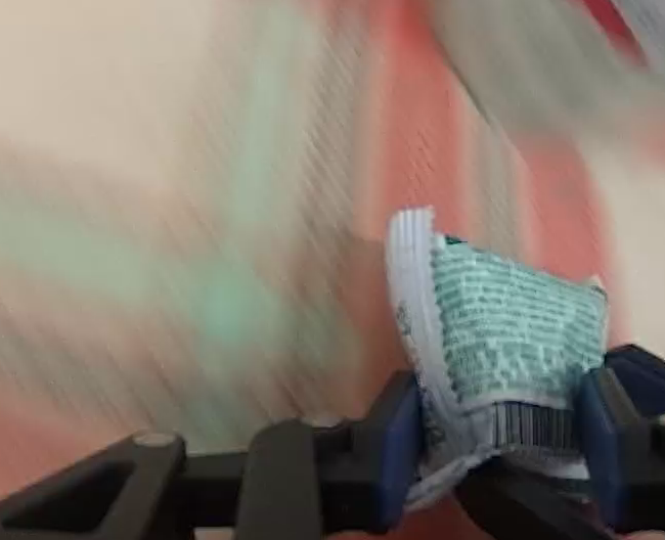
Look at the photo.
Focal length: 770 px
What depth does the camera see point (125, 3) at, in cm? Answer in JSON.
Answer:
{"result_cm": 17.5}
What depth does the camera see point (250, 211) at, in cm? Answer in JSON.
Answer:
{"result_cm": 16.8}
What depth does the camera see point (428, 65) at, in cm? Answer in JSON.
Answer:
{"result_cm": 20.3}
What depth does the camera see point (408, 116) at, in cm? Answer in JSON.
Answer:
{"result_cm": 19.4}
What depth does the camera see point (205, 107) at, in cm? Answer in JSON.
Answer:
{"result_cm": 17.4}
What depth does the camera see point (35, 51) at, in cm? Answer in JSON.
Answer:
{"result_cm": 16.2}
